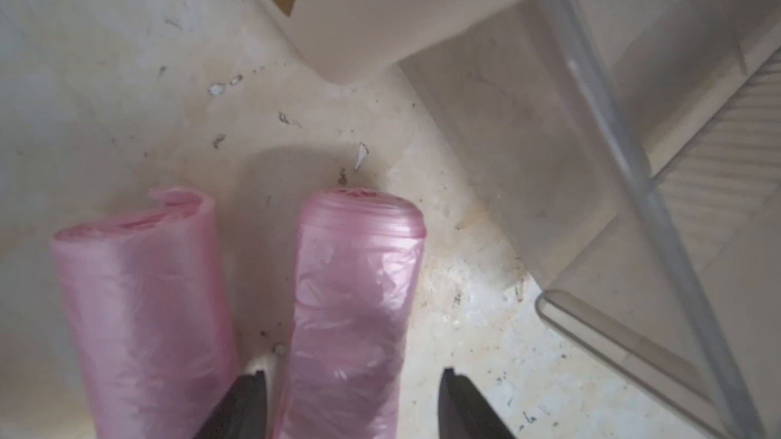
**how far the pink roll at [360, 229] from gripper fingers
A. 4 centimeters B. 2 centimeters**
A.

